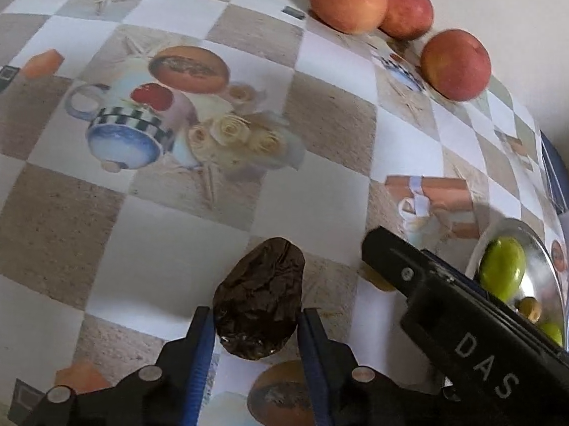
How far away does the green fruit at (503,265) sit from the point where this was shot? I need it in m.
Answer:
about 0.165 metres
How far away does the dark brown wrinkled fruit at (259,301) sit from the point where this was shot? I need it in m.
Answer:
about 0.121 metres
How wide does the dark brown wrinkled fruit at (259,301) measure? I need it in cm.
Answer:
about 3.6 centimetres
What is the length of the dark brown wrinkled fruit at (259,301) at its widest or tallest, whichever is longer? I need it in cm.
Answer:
about 5.1 centimetres
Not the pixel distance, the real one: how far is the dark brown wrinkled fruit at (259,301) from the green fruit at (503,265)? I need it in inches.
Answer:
about 7.1 inches
